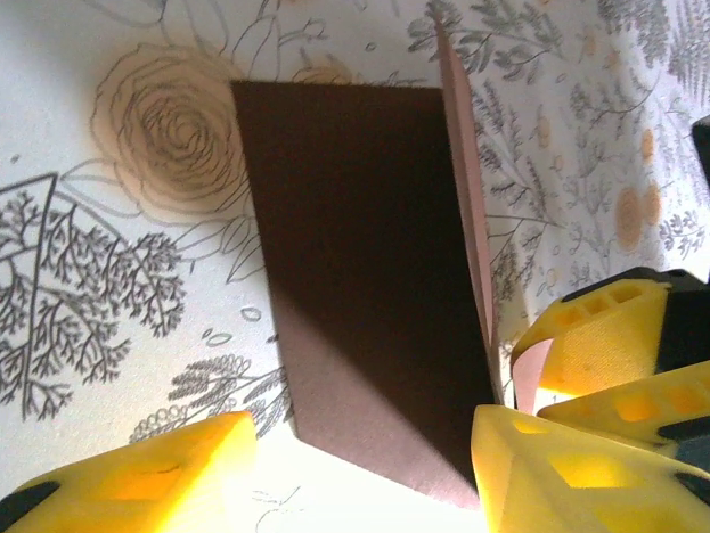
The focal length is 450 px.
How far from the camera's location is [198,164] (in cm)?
10.5

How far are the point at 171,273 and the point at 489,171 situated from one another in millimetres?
128

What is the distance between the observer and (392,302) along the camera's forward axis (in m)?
0.15

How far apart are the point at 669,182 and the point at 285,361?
31.8cm

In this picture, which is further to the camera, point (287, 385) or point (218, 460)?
point (287, 385)

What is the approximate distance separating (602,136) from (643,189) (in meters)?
0.07

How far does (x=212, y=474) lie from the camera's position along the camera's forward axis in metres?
0.07

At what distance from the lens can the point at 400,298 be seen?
0.15 m

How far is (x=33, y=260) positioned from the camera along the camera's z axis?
0.281ft

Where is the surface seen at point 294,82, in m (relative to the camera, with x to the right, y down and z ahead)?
(-0.016, -0.050, 0.120)

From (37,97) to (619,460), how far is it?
121mm

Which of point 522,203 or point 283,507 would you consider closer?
point 283,507

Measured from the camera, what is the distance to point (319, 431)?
12.9 cm

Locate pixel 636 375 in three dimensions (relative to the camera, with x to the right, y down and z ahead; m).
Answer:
(0.112, 0.043, 0.175)

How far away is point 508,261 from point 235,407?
0.13 metres

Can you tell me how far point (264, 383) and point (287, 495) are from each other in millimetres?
34

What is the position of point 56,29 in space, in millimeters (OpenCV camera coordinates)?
(-59, -47, 87)

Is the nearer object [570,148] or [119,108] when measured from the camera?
[119,108]

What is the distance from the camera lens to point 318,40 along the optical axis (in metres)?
0.12

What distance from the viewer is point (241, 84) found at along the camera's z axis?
111mm

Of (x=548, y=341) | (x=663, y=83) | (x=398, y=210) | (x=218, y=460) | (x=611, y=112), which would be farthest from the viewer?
(x=663, y=83)

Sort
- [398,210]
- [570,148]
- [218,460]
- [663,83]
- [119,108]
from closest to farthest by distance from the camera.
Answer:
[218,460]
[119,108]
[398,210]
[570,148]
[663,83]

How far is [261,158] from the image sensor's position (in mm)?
115
